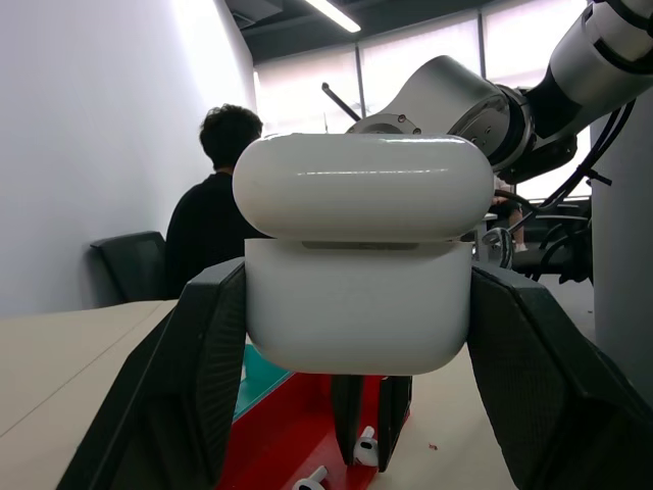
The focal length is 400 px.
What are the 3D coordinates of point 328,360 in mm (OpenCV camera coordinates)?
(1, 25, 88)

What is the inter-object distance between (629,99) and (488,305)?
27.2cm

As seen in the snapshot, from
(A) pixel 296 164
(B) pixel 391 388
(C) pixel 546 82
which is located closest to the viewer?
(A) pixel 296 164

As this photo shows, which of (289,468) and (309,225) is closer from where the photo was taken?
(309,225)

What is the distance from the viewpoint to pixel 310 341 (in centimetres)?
8.6

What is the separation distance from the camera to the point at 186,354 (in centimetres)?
6.3

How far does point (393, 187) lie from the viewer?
0.251 ft

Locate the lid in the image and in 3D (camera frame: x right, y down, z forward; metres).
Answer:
[362,187], at (0.007, -0.011, 0.077)

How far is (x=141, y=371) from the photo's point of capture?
63 millimetres

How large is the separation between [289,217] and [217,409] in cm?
3.8

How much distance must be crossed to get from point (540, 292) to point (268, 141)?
6.1 centimetres

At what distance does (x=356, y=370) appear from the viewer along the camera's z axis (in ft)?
0.292

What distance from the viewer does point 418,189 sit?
7.6cm

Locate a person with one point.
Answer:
(209, 224)

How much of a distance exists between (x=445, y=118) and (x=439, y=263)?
181 millimetres

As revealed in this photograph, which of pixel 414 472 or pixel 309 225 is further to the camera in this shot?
pixel 414 472

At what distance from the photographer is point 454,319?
0.276 feet

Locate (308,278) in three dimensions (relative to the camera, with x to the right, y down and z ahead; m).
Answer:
(-0.004, 0.007, 0.085)

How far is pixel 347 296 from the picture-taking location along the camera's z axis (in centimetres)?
8.4
